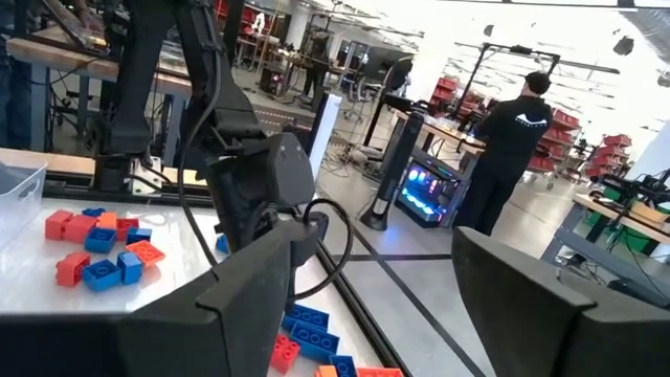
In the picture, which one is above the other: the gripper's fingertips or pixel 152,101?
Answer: In the picture, pixel 152,101 is above the gripper's fingertips.
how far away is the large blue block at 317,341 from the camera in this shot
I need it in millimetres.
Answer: Approximately 449mm.
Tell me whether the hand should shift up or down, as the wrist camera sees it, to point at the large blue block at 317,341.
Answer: It's down.
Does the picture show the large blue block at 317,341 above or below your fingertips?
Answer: The large blue block at 317,341 appears below the fingertips in the picture.
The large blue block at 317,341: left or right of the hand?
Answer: The large blue block at 317,341? left.
